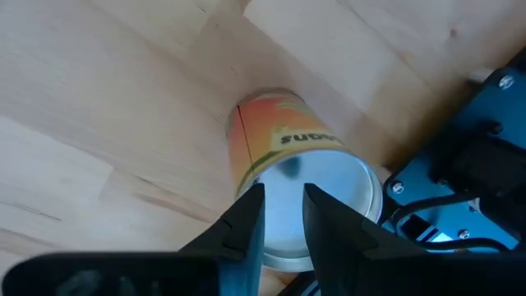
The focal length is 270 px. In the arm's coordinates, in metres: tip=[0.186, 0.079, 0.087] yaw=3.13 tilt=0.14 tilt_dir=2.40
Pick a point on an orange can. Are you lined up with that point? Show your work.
Orange can: pixel (283, 143)
Going straight down, the gripper lands at: (283, 172)
Offset right in the picture ≈ 0.000 m
Offset up in the picture ≈ 0.015 m
Picture right, in the arm's axes = (cos(yaw), sin(yaw)) = (cos(3.13), sin(3.13)) = (-1.000, 0.012)
Picture up, in the arm's axes = (-sin(yaw), cos(yaw)) = (-0.012, -1.000)
Move = offset right × picture right + offset up × picture up = 0.000 × (-1.000, 0.012) + 0.015 × (-0.012, -1.000) = (0.000, -0.015) m
Target = tip + move = (0.186, 0.079) + (0.000, -0.015) = (0.186, 0.064) m
Distance to move = √(0.000² + (-0.015)²) = 0.015 m
Lined up (within 0.02 m)? 0.015 < 0.02, so yes
